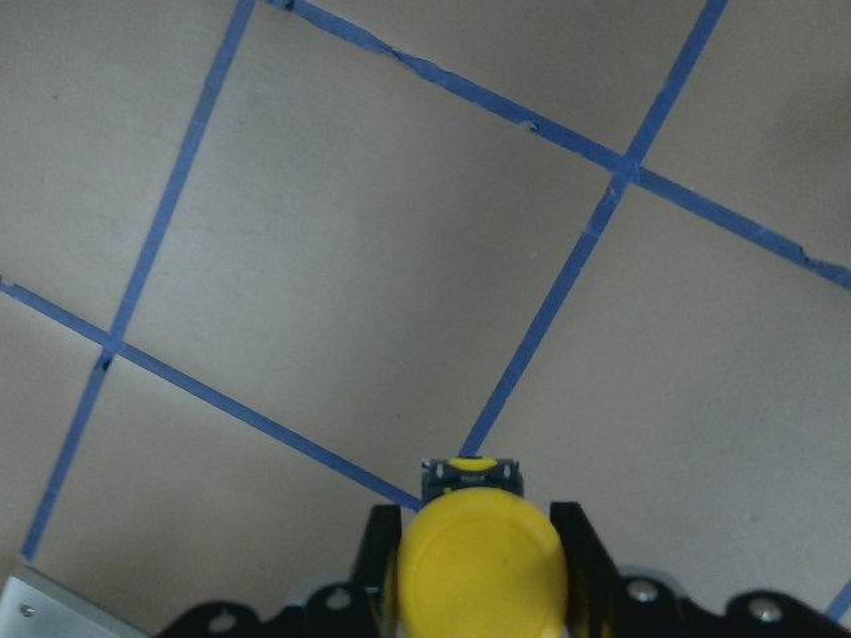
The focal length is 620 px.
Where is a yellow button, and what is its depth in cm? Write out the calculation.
Pixel: (483, 568)
Edges: (398, 562), (565, 562)
Size in pixels = 565 - 398 = 167 px
Physical size ≈ 3.8 cm
Depth = focal length * physical size / size in pixels = 620 * 3.8 / 167 = 14.1 cm
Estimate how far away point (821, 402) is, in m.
0.353
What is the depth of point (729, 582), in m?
0.379
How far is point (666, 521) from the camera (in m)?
0.378
